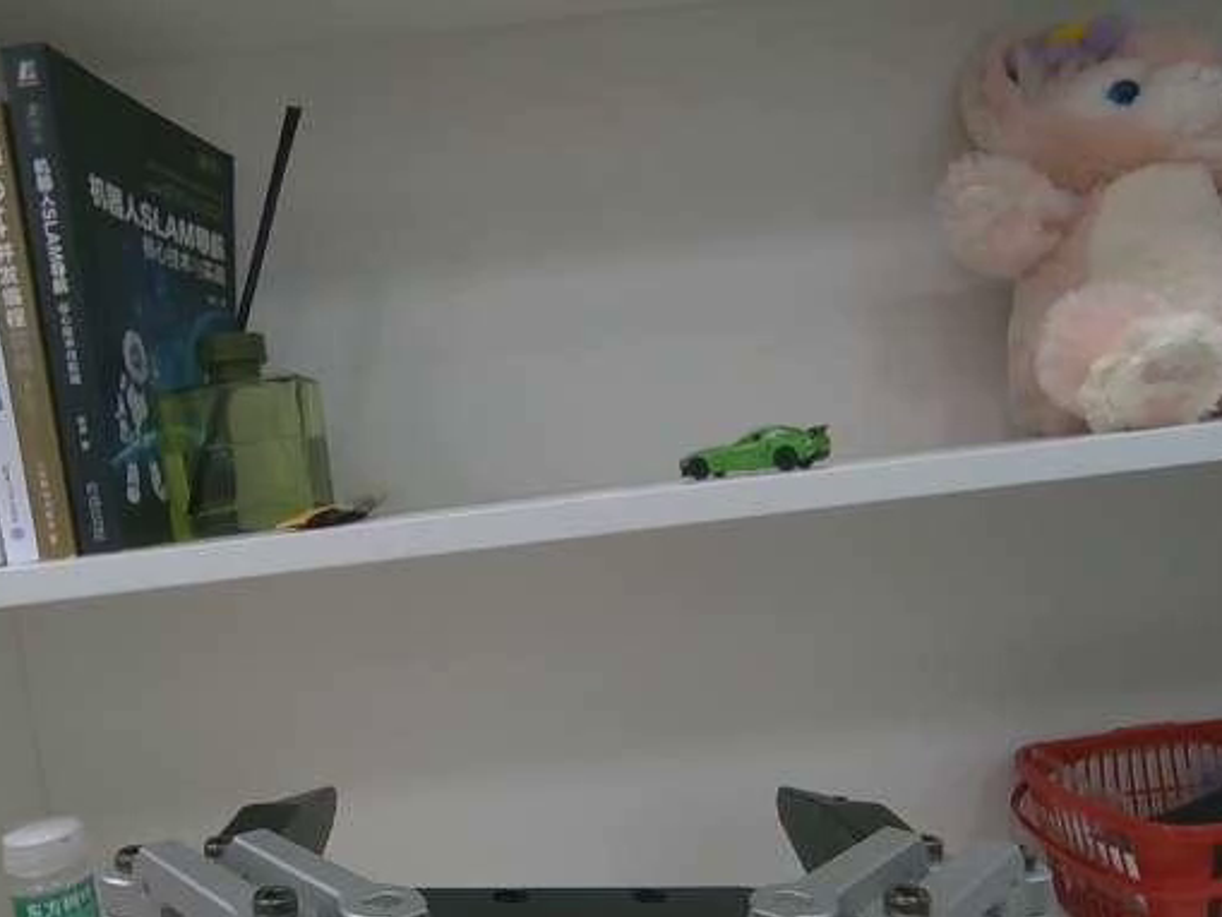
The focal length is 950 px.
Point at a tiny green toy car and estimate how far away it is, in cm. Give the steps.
Pixel: (755, 452)
Opposite edges: (683, 458), (829, 443)
Apparent size = sqrt((829 - 683)^2 + (458 - 443)^2) = 147 px
Real size ≈ 7.9 cm
Distance = focal length * real size / apparent size = 950 * 7.9 / 147 = 51.1 cm
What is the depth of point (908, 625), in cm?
70.3
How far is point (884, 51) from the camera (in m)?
0.66
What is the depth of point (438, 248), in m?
0.67
